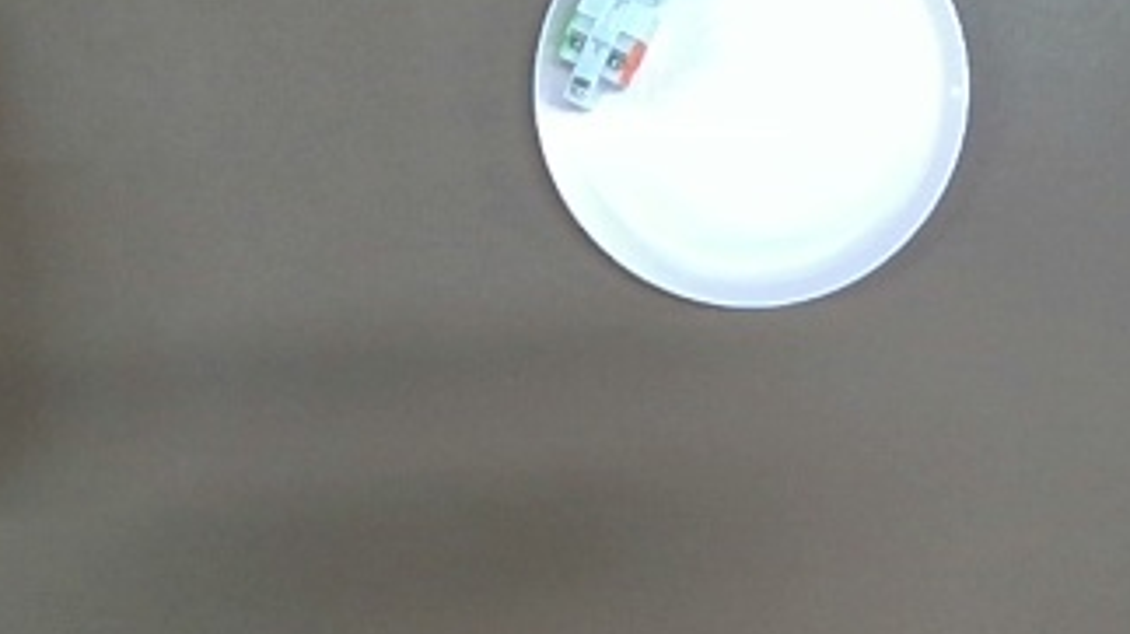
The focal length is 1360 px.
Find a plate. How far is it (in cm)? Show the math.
Position in the image: (778, 152)
Opposite edges: (533, 89), (967, 89)
Apparent size = 967 - 533 = 434 px
Real size ≈ 18.5 cm
Depth = focal length * real size / apparent size = 1360 * 18.5 / 434 = 58.0 cm
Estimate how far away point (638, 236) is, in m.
0.593
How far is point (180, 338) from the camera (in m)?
0.609
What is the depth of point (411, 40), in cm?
59.5
